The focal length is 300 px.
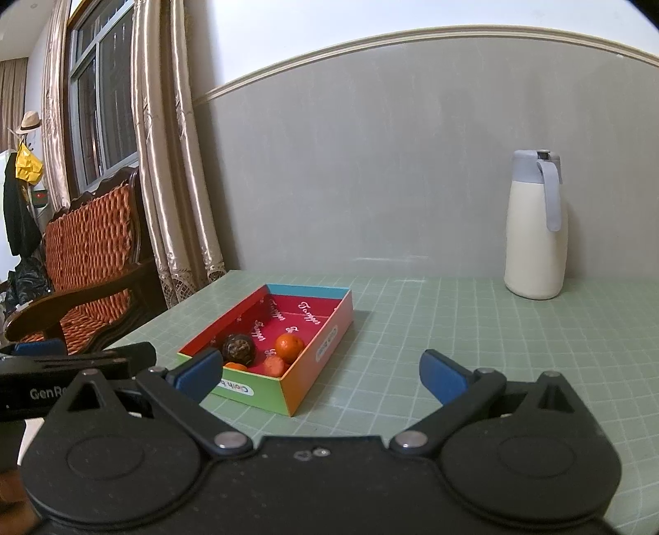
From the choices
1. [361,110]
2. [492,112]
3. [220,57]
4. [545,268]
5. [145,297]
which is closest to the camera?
[545,268]

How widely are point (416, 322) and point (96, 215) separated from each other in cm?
129.2

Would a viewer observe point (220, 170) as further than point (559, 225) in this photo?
Yes

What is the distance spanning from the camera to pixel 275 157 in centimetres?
75.5

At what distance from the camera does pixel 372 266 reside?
2.449 feet

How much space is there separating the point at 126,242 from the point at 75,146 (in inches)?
54.14

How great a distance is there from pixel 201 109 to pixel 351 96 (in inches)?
19.59

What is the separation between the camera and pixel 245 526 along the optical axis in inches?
1.37

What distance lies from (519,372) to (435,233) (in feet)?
1.29

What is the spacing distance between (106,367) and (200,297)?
0.62m

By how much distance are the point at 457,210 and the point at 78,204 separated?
5.659 feet

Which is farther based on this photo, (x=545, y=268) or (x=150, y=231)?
(x=150, y=231)

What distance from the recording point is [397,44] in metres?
0.52

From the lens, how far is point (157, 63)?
2.134ft

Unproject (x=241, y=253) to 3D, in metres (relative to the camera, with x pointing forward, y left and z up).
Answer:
(0.925, 0.247, 0.082)

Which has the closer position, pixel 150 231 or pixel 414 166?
pixel 414 166

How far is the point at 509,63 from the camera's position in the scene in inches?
16.72

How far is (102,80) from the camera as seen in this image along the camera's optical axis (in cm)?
112.1

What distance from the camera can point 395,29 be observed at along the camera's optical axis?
506mm

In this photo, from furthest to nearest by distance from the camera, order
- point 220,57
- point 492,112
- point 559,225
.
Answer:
point 220,57, point 492,112, point 559,225

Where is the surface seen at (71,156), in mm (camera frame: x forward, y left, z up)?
(1421, 1688, 834)

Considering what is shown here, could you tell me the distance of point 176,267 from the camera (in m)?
0.83

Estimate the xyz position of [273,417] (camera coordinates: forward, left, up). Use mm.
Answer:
(328, 56, -160)
